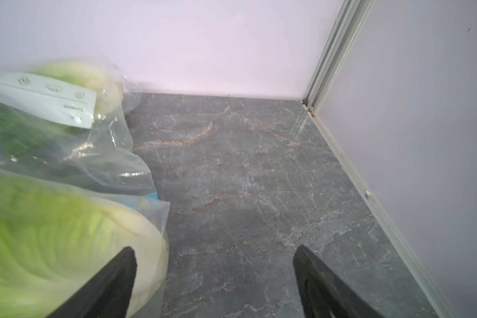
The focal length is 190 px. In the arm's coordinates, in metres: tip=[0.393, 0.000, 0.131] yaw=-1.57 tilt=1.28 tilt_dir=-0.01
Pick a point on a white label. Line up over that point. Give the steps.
White label: pixel (41, 97)
Where the gripper would land: (207, 307)
Gap right in the image ≈ -0.200 m
Gap up in the image ≈ 0.157 m
Image right, in the arm's axes = (cos(yaw), sin(yaw)) = (cos(-1.57), sin(-1.57)) = (0.001, -1.000)
Image up, in the arm's axes = (-sin(yaw), cos(yaw)) = (1.000, 0.001)
Move = gap right * image right + gap up * image up = -0.200 * (0.001, -1.000) + 0.157 * (1.000, 0.001) = (0.157, 0.200) m
Target = tip + move = (0.393, 0.000) + (0.157, 0.200) = (0.550, 0.200) m
Length of the move = sqrt(0.157^2 + 0.200^2) = 0.254 m
Lined up before the move (within 0.02 m)? 0.254 >= 0.02, so no
